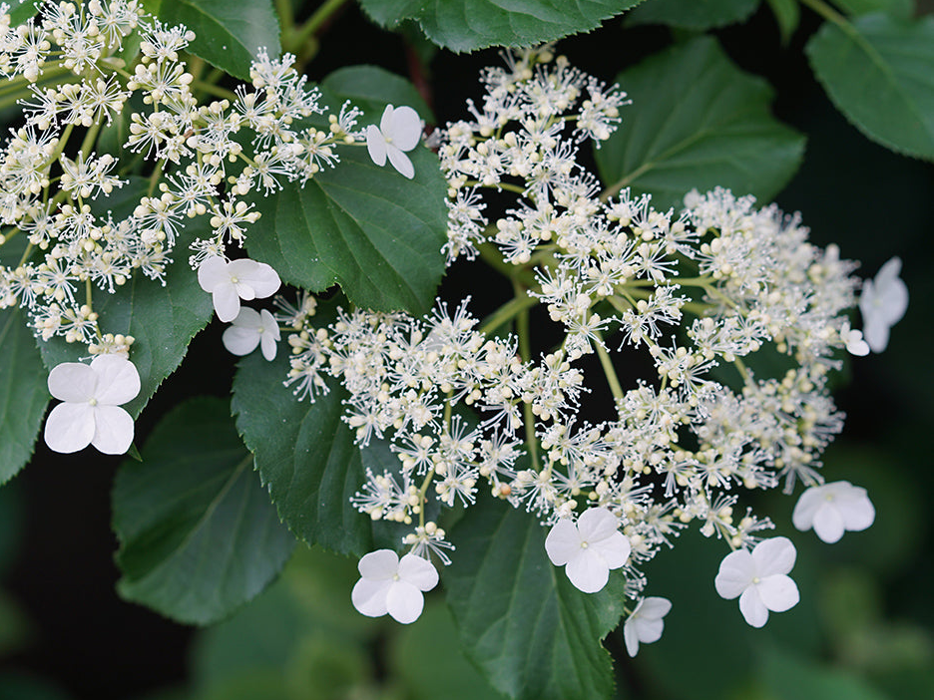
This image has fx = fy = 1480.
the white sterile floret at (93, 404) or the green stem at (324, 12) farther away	the green stem
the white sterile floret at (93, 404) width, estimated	28 mm
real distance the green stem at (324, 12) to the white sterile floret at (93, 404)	153 mm
